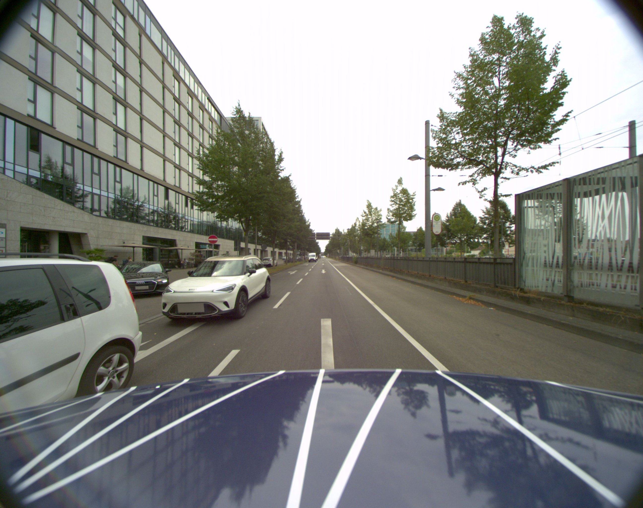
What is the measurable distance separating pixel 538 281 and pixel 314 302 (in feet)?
20.6

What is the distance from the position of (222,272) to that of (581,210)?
9.12 metres

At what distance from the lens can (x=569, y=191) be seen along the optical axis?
192 inches

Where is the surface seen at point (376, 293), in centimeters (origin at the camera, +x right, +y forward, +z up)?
(232, 976, -159)

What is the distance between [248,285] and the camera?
6.43 metres

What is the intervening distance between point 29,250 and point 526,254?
27.7 metres

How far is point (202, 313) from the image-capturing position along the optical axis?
5038mm

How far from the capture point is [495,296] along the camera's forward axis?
672 centimetres

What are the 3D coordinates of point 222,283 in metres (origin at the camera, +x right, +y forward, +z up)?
(-2.64, 5.93, -0.70)

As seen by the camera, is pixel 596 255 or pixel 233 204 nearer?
pixel 596 255

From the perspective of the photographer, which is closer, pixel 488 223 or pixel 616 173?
pixel 616 173

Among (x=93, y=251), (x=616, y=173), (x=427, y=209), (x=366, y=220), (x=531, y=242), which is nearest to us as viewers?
(x=616, y=173)

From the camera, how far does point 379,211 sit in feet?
88.9

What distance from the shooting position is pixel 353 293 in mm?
9905

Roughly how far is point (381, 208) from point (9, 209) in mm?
29426

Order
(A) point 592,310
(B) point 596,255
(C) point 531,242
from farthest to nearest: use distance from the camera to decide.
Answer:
(C) point 531,242, (A) point 592,310, (B) point 596,255

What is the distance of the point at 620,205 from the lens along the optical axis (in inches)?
159

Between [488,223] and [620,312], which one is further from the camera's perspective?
[488,223]

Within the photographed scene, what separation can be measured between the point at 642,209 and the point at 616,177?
34.9 inches

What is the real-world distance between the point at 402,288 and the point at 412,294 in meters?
1.85

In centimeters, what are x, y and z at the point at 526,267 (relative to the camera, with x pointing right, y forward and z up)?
(539, 599, -29)

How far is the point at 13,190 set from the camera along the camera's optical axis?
1379cm

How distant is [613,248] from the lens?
4.11 m
